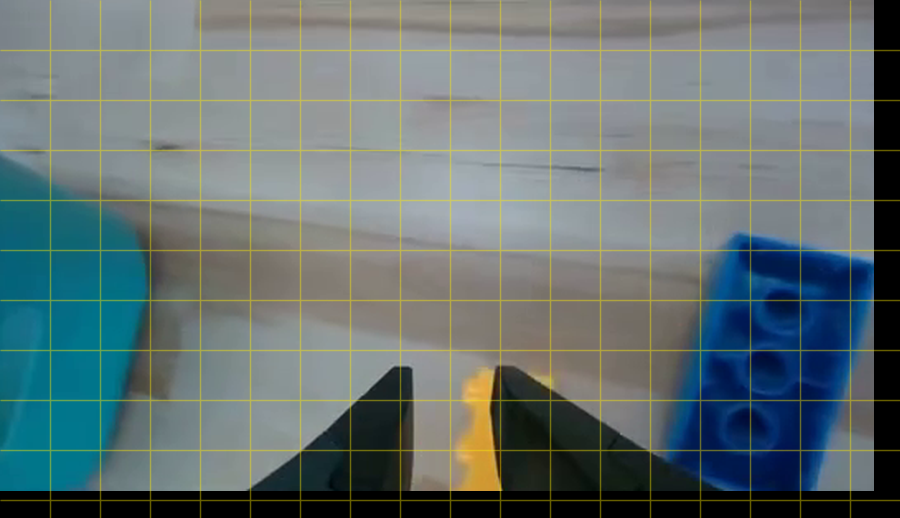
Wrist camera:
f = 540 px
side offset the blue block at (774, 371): 8.8 centimeters to the right.
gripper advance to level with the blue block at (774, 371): 3.0 centimeters.
